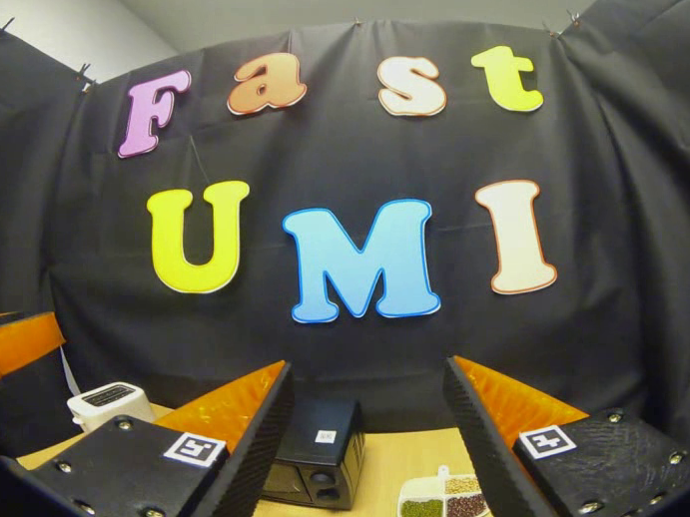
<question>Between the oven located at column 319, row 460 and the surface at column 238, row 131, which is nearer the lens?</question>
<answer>oven located at column 319, row 460</answer>
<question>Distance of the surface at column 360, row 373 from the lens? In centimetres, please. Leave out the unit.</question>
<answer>68.3</answer>
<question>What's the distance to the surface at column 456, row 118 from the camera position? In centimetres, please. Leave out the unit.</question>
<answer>69.5</answer>
